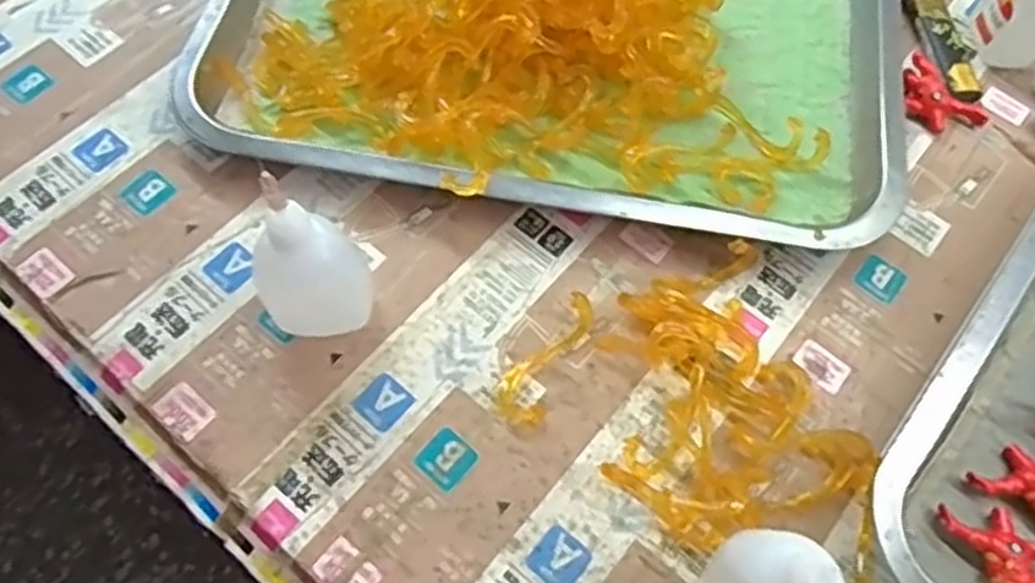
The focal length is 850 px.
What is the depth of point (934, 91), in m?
0.426
